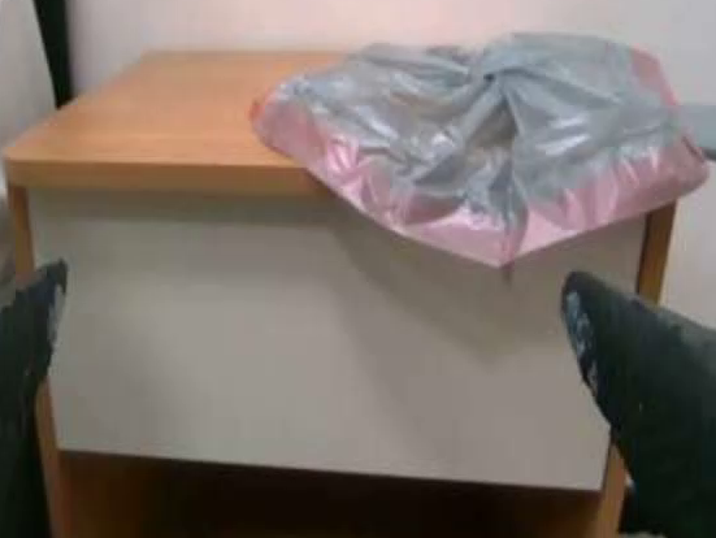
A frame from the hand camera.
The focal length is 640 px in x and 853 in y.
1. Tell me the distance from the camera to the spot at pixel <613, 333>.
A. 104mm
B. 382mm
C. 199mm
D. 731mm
A
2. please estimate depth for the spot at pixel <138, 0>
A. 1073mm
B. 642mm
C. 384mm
B
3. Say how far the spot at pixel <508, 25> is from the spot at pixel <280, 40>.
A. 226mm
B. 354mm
A
